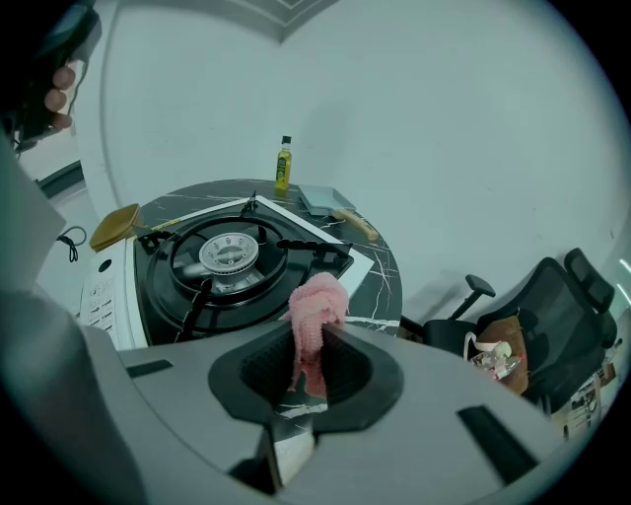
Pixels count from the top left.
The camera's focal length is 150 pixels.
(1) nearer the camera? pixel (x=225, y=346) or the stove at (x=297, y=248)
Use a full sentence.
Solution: Of pixel (x=225, y=346) and the stove at (x=297, y=248), the one in front from the camera's view is pixel (x=225, y=346).
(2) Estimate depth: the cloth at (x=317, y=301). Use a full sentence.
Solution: The photo places the cloth at (x=317, y=301) at a depth of 9.4 cm.
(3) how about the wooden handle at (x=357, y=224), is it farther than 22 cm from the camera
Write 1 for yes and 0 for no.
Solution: 1
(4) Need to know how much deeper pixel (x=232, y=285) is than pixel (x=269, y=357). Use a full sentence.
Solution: The depth gap between pixel (x=269, y=357) and the farther pixel (x=232, y=285) is 7.2 cm.
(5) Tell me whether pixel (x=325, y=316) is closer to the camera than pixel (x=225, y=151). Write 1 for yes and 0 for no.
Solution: 1
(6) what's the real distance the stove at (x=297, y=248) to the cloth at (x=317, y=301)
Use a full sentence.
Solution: A string stretched from the stove at (x=297, y=248) to the cloth at (x=317, y=301) would measure 8.5 cm.
